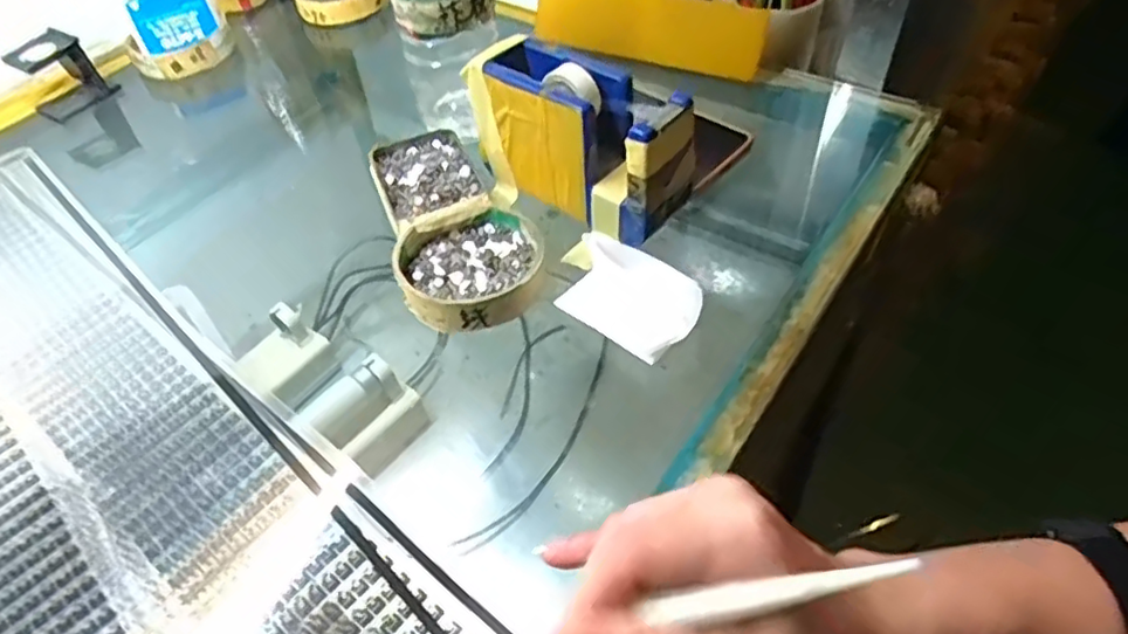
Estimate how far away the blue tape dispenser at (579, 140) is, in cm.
42.7
